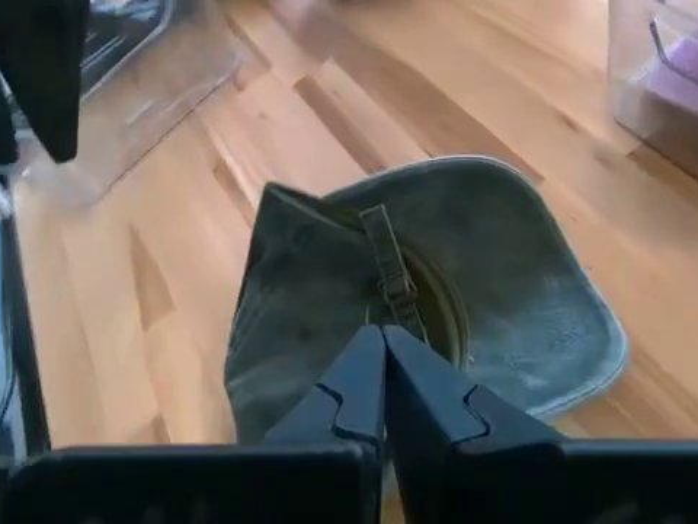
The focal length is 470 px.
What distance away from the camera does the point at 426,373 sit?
0.08 m

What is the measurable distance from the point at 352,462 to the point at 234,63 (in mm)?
512

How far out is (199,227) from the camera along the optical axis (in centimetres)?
39.7

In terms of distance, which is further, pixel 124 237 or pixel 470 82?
pixel 124 237

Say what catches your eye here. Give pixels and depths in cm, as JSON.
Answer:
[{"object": "hat", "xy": [466, 284], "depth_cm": 27.7}]

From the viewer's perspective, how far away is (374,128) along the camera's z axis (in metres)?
0.38

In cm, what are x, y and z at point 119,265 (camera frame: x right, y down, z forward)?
(-20.1, 0.3, 41.0)

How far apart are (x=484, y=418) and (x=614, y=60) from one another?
0.33 meters

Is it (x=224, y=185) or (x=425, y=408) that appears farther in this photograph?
(x=224, y=185)

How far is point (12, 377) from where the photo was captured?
386mm

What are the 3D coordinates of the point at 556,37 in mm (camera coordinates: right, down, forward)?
(157, -170, 357)

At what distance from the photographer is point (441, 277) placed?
27.9cm

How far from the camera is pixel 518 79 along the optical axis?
0.35 m

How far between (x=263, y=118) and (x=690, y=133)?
321mm

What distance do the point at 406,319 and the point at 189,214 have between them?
229 mm

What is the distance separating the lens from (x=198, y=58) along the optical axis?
1.663ft

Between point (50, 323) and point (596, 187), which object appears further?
point (50, 323)

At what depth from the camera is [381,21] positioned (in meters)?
0.43
